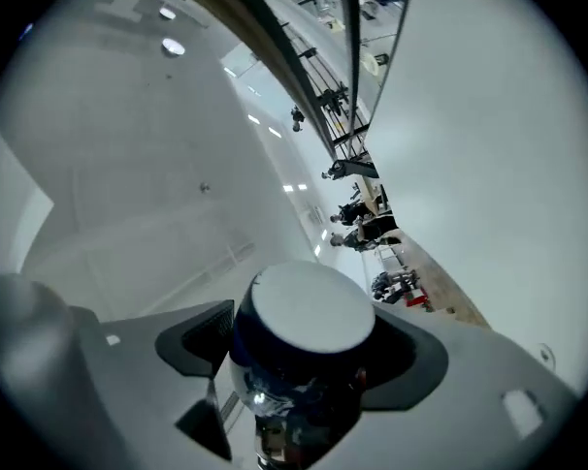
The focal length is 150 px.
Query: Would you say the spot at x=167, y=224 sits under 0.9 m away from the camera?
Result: No
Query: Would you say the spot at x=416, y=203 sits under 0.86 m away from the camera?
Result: Yes
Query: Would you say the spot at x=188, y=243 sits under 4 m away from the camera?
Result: Yes
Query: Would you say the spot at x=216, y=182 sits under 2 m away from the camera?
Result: No
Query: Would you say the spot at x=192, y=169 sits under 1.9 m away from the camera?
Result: No
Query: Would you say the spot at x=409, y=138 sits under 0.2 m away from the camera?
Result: No
